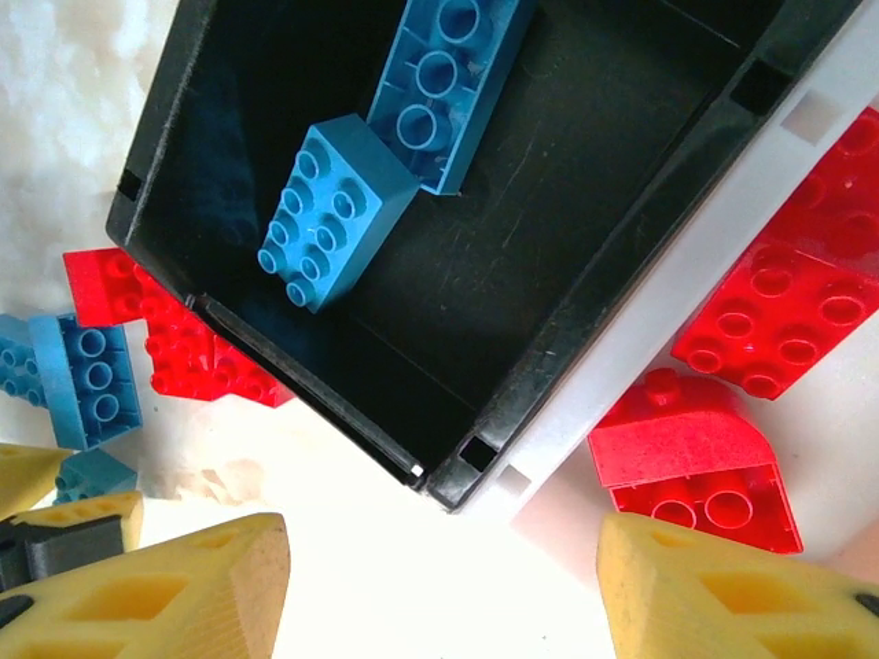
Q: Looking at this image, is the white bin at x=604, y=379 to the left of the gripper?
A. No B. Yes
A: A. No
Q: Should the robot shift its gripper right or left to close the space between the gripper and the black bin at x=589, y=166?
A. right B. left
A: A. right
Q: vertically in the picture, does the white bin at x=604, y=379 go down or up to reach the black bin at x=589, y=166?
A. up B. down
A: A. up
